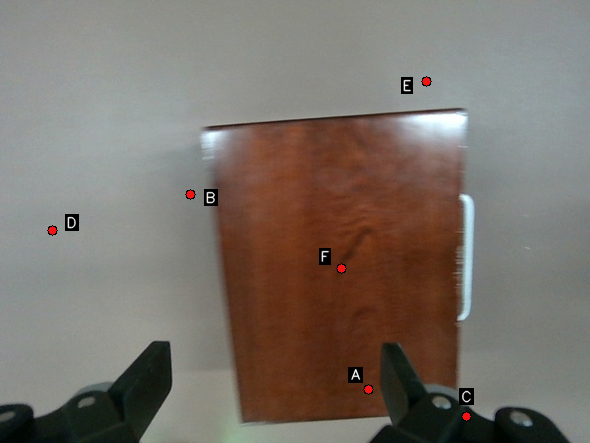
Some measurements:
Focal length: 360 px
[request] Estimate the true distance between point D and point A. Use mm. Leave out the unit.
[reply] 556
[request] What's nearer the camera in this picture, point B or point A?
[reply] point A
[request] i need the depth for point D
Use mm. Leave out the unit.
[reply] 595
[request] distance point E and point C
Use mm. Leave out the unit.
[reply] 537
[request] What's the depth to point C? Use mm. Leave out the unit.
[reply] 104
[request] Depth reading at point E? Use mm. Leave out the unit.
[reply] 541
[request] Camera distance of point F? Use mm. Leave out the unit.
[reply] 382
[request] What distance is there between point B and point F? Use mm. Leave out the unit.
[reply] 313
